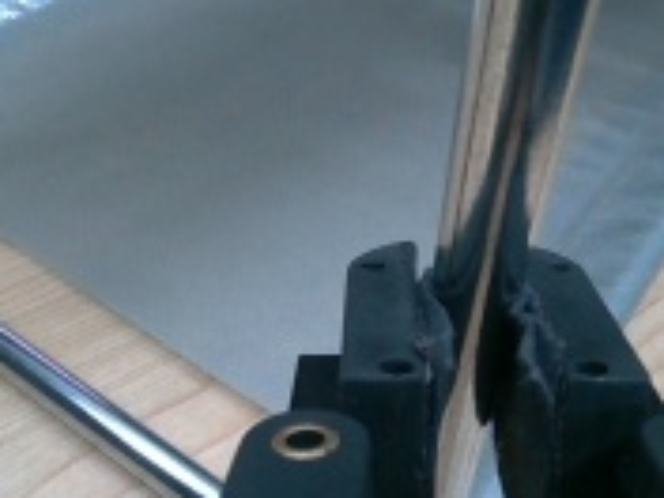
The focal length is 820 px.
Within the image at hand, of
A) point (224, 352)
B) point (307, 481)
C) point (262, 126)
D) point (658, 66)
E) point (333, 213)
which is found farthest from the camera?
point (658, 66)

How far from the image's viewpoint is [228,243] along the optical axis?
23.5cm

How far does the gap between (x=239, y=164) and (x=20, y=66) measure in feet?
0.314

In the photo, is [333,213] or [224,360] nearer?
[224,360]

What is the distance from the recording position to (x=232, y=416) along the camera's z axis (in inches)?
7.62

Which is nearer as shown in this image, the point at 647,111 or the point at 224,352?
the point at 224,352

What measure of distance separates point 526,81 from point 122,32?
0.269 meters

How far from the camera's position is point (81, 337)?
21.0 cm

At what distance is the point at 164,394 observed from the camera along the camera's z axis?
19.8cm

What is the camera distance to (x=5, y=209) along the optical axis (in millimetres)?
242

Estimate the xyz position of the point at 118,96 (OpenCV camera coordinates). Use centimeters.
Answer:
(-7.3, -5.2, 28.6)

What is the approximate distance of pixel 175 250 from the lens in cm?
23.3

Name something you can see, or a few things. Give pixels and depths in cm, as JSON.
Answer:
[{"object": "shiny upright post", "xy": [522, 58], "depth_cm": 7.3}]

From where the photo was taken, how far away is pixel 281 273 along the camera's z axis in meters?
0.228

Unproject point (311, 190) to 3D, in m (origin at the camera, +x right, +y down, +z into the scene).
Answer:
(-0.006, -0.018, 0.254)

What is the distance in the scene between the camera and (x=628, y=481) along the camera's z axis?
72 mm

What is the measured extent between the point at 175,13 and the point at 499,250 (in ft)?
0.894

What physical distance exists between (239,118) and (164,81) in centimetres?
3.5
